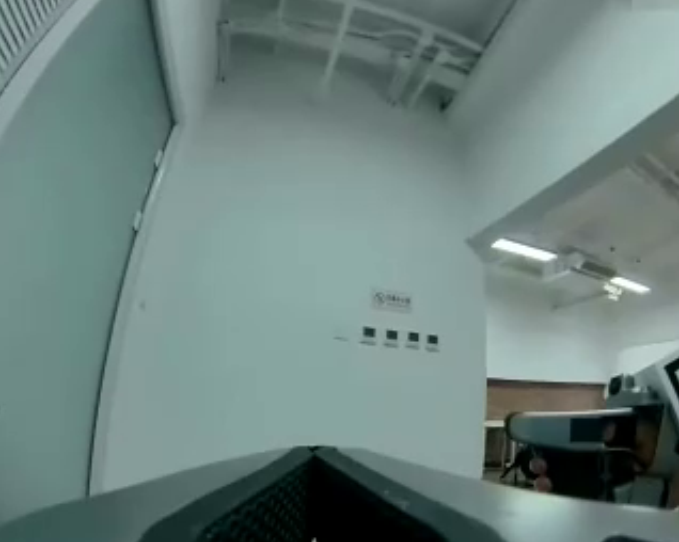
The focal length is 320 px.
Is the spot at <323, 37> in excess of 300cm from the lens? Nope.
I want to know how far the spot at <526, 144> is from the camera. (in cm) 171.8cm.
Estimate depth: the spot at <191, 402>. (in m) 1.314m.
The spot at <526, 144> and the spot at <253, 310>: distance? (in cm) 178.7cm.
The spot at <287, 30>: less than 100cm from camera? Nope.
